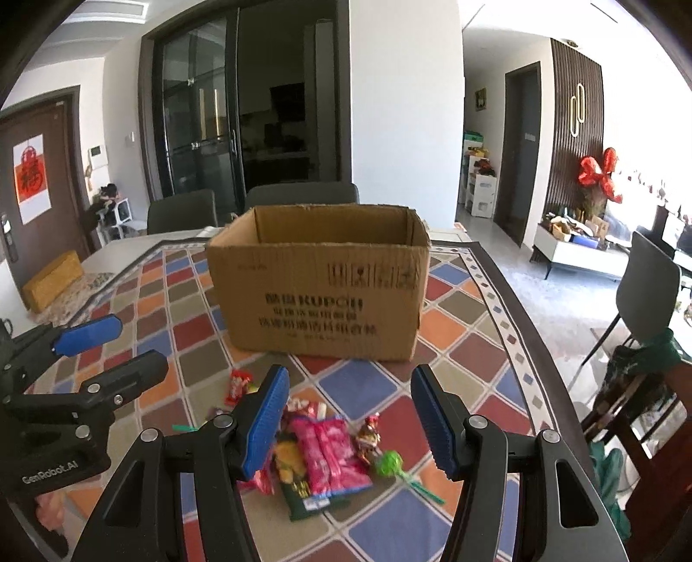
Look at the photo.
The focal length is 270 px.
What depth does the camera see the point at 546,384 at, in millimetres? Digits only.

262

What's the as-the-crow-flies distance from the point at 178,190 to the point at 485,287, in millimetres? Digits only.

2106

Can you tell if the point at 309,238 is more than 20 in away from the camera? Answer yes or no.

No

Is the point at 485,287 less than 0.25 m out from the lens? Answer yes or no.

No

